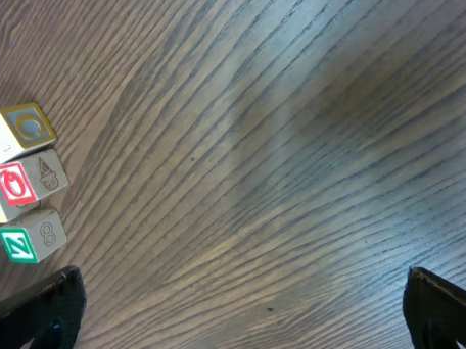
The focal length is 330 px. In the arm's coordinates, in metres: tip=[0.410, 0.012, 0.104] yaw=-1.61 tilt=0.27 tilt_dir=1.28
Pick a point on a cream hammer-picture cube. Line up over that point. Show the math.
Cream hammer-picture cube: at (14, 131)
Going straight down, the gripper lands at: (292, 159)
Gap right in the picture ≈ -0.177 m
Gap up in the picture ≈ 0.010 m
Picture right, in the arm's axes = (cos(yaw), sin(yaw)) = (cos(-1.61), sin(-1.61)) = (-0.039, -0.999)
Picture up, in the arm's axes = (-sin(yaw), cos(yaw)) = (0.999, -0.039)
Move = gap right · picture right + gap up · picture up = -0.177 · (-0.039, -0.999) + 0.010 · (0.999, -0.039) = (0.017, 0.176) m
Target = tip + move = (0.410, 0.012) + (0.017, 0.176) = (0.427, 0.188) m
Length of the move = √(0.017² + 0.176²) = 0.177 m
Lined up already (within 0.02 m)? 0.177 ≥ 0.02, so no
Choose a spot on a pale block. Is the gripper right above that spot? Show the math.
Pale block: at (31, 177)
Going straight down, the gripper lands at: (292, 159)
Gap right in the picture ≈ -0.172 m
Gap up in the picture ≈ -0.022 m
Picture right, in the arm's axes = (cos(yaw), sin(yaw)) = (cos(-1.61), sin(-1.61)) = (-0.039, -0.999)
Picture up, in the arm's axes = (-sin(yaw), cos(yaw)) = (0.999, -0.039)
Move = gap right · picture right + gap up · picture up = -0.172 · (-0.039, -0.999) + (-0.022) · (0.999, -0.039) = (-0.015, 0.173) m
Target = tip + move = (0.410, 0.012) + (-0.015, 0.173) = (0.395, 0.185) m
Length of the move = √((-0.015)² + 0.173²) = 0.174 m
Lined up (within 0.02 m)? 0.174 ≥ 0.02, so no
